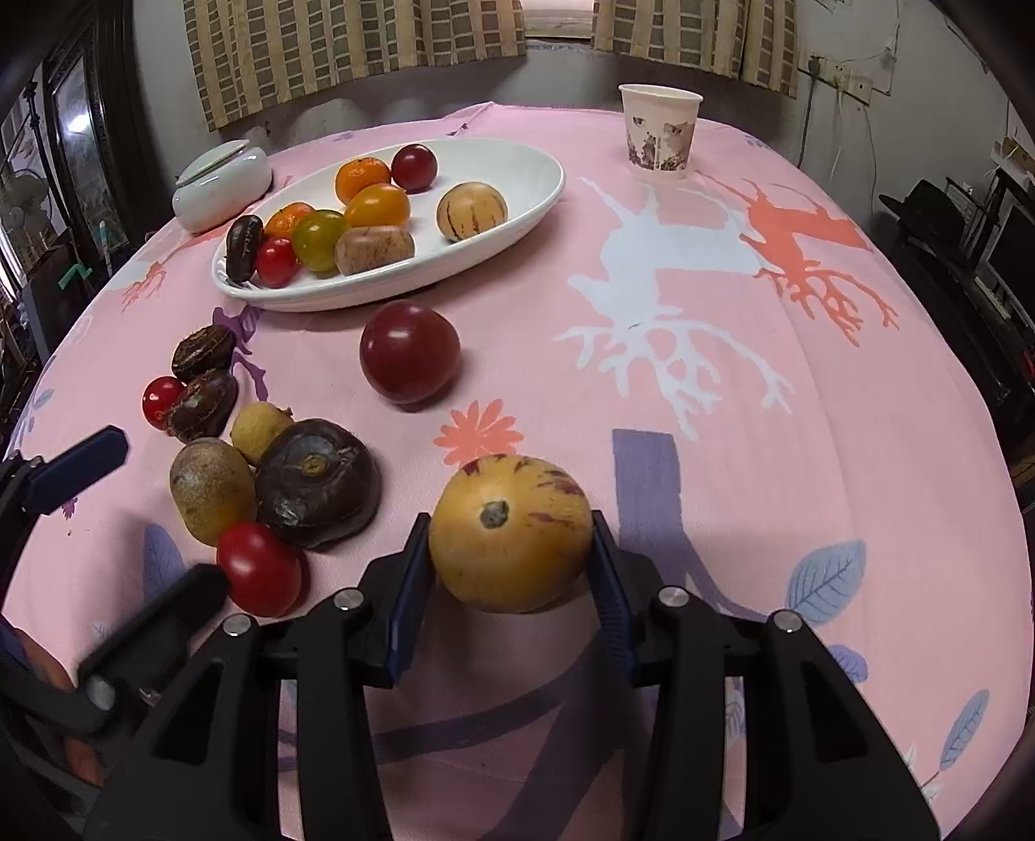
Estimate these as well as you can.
[INFO] grip width for the striped yellow fruit at pixel (512, 524): 43 mm.
[INFO] closer to viewer the striped yellow fruit at pixel (512, 524) vs the white oval plate: The striped yellow fruit.
[INFO] measured depth of the paper cup: 231 mm.
